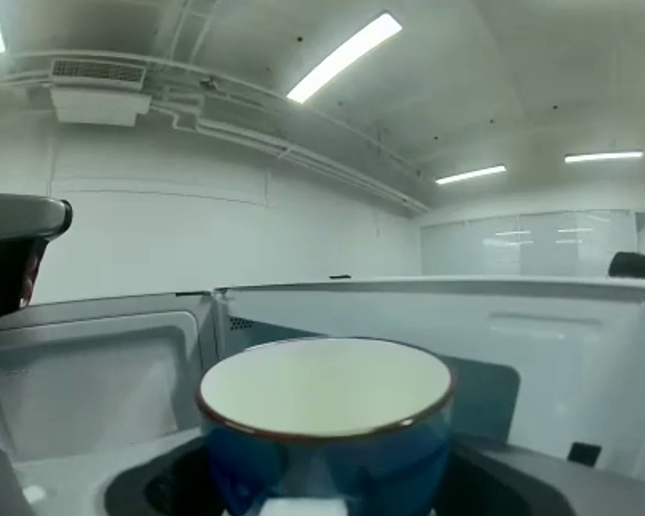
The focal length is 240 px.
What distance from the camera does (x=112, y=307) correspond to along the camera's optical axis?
217 mm

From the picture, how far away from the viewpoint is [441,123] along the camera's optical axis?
3940 mm

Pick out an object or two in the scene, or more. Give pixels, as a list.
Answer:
- cup [324,433]

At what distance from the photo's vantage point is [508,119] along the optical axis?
3382mm

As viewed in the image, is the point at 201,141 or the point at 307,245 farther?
the point at 307,245

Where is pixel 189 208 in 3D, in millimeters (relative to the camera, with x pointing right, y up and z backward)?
(-1661, 671, -2868)

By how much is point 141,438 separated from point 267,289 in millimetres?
281

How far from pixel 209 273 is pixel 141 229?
0.994 m

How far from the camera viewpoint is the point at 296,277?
12.402ft

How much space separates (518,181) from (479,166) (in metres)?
0.866

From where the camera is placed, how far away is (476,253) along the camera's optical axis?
4878 millimetres

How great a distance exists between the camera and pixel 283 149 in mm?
3213

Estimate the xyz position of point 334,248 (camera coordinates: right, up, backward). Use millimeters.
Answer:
(213, 176, -4340)

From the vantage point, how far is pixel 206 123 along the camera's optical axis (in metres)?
2.498

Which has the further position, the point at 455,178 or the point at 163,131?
the point at 455,178

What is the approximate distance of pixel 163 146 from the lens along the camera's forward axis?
2.707 metres

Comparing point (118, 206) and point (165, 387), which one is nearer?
point (165, 387)

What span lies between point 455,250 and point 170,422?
6063mm
